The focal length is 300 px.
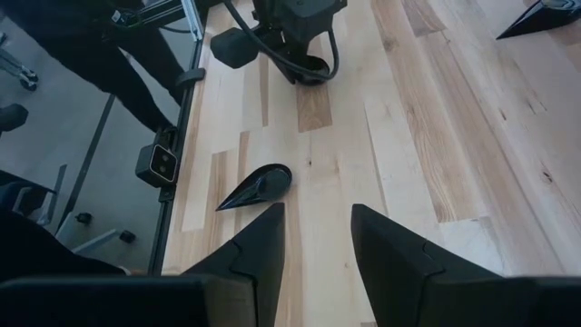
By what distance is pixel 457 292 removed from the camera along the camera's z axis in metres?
0.049

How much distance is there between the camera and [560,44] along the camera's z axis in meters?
0.329

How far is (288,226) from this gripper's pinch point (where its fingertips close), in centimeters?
22.4

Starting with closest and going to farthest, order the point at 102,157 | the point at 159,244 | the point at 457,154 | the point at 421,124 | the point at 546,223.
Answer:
the point at 546,223
the point at 457,154
the point at 421,124
the point at 159,244
the point at 102,157

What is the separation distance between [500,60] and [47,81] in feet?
11.170

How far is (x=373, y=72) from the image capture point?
0.400m

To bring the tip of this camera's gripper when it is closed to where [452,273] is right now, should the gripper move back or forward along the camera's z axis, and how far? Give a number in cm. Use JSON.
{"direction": "back", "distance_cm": 5.1}

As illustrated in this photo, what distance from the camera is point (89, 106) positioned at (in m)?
2.174

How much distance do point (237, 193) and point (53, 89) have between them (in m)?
3.035

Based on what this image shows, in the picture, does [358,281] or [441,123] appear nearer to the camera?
[358,281]

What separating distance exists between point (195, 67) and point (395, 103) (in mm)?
365

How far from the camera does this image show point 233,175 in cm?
38.7

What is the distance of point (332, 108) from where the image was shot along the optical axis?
39.1 centimetres

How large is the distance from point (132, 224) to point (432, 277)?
65.56 inches

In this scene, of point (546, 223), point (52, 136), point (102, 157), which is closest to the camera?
point (546, 223)

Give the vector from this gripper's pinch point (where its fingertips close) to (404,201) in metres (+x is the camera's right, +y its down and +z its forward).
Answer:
(0.106, 0.018, 0.191)

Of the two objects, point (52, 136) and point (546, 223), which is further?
point (52, 136)

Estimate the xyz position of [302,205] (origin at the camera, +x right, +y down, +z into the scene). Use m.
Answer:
(0.013, 0.045, 0.334)

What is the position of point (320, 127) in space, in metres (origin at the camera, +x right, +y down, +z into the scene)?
(0.037, -0.050, 0.382)

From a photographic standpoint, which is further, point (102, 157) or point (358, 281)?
point (102, 157)

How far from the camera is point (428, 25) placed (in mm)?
409

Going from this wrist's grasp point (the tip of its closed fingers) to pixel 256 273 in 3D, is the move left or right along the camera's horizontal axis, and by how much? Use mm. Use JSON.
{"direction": "left", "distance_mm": 18}

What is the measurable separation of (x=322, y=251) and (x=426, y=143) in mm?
165

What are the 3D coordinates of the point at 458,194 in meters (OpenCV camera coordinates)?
(0.165, 0.029, 0.286)

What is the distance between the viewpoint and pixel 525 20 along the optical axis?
1.146 feet

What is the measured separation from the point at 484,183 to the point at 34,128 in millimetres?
2990

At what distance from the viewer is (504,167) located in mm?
286
